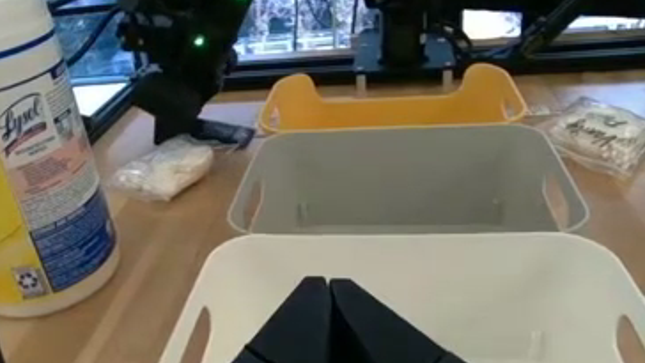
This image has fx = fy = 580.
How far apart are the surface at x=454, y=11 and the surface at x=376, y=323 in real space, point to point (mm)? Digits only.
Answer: 989
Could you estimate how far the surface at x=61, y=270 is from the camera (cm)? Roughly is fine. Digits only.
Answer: 37
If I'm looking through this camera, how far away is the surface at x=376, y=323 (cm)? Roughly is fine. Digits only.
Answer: 8
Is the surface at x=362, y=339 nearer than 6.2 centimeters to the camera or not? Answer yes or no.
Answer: No.
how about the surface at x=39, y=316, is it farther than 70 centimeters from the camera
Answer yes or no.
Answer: No.
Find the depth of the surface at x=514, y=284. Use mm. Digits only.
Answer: 293
